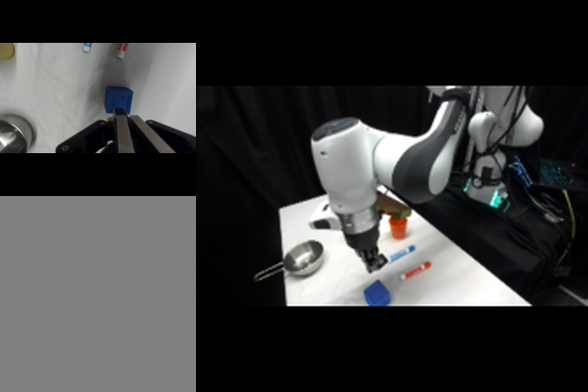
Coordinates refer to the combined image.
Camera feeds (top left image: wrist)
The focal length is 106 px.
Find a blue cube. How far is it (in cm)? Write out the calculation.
Pixel: (118, 98)
Edge pixels: (105, 99), (131, 101)
Apparent span = √((131 - 105)² + (101 - 99)²) = 26 px
Real span ≈ 5.9 cm
Distance = focal length · real span / apparent span = 106 · 5.9 / 26 = 24.1 cm
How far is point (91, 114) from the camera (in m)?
0.296
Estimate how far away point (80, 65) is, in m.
0.259
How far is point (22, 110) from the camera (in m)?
0.287
